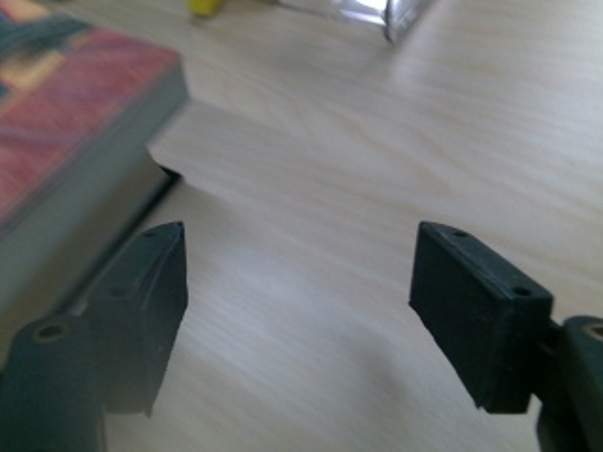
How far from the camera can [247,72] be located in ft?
0.686

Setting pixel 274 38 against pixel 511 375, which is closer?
pixel 511 375

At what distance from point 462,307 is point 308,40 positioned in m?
0.185

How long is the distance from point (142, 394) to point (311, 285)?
0.272 feet

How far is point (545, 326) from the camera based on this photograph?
0.072m

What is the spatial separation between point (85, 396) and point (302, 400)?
3.41 inches

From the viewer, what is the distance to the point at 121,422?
12.0cm

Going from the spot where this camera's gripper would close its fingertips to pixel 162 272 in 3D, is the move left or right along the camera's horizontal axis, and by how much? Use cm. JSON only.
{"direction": "left", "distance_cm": 2.6}

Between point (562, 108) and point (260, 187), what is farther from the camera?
point (562, 108)

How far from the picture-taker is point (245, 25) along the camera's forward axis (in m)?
0.232

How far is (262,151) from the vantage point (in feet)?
0.590

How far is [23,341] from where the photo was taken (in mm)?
57

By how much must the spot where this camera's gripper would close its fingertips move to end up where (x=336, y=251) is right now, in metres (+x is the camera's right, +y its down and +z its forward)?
(0.014, 0.003, 0.040)

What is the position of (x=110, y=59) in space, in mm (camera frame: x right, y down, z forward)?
(-60, -53, 123)

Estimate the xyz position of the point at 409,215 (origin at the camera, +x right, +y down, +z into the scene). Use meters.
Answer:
(0.041, -0.004, 0.162)

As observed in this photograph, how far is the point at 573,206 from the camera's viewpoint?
0.165 meters

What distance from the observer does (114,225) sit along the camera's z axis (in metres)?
0.149

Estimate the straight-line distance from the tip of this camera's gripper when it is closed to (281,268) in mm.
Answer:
38

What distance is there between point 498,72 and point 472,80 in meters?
0.015

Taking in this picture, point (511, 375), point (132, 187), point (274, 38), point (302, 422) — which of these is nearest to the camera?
point (511, 375)

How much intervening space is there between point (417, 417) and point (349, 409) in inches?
0.78

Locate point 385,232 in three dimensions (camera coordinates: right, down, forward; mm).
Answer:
(31, 2, 158)

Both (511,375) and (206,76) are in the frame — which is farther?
(206,76)

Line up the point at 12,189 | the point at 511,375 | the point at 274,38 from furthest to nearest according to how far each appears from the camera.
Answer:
the point at 274,38, the point at 12,189, the point at 511,375

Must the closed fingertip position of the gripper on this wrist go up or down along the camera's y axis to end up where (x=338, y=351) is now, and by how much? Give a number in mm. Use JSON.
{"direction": "down", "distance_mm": 34}

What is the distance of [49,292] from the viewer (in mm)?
133

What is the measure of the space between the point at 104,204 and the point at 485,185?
14.6cm
